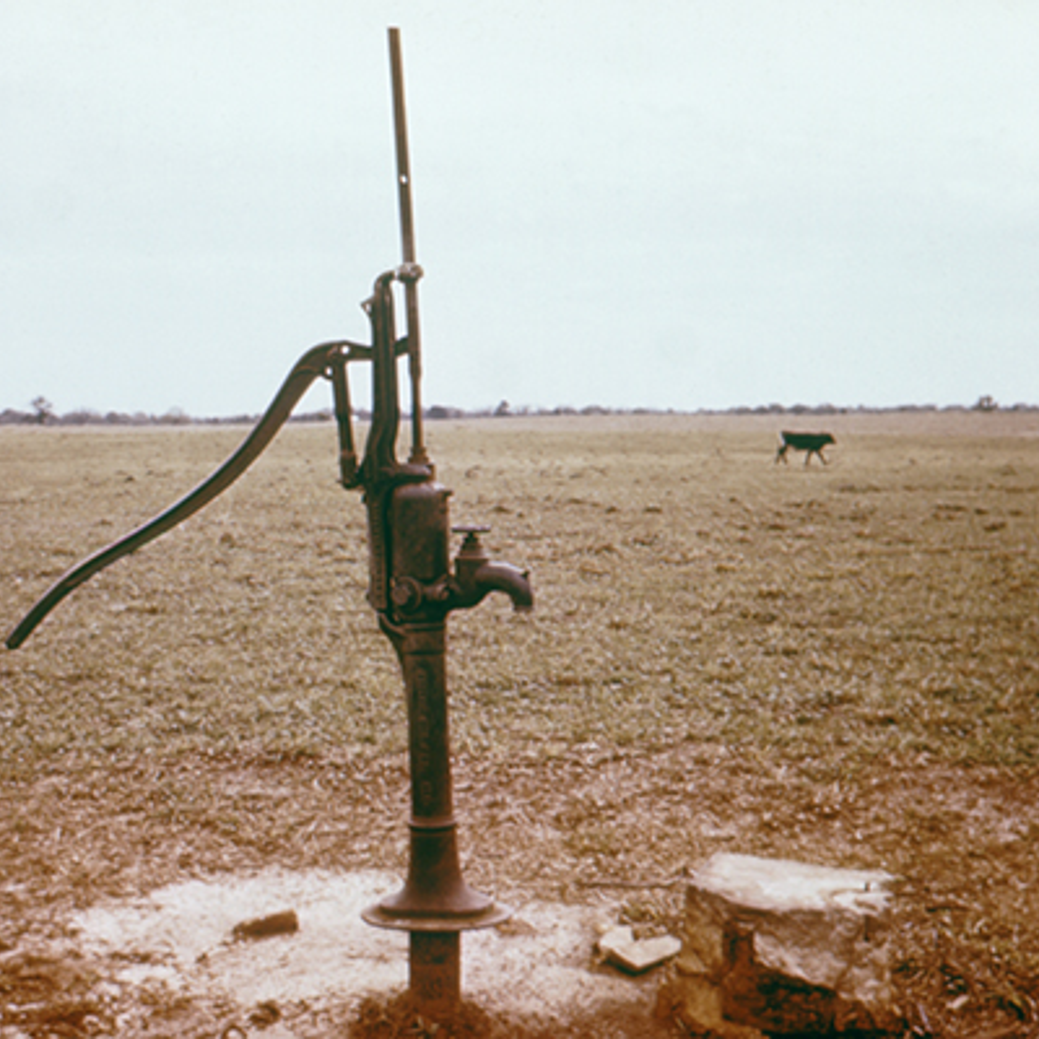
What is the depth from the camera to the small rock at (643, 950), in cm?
339.5
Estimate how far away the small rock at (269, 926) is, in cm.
363.8
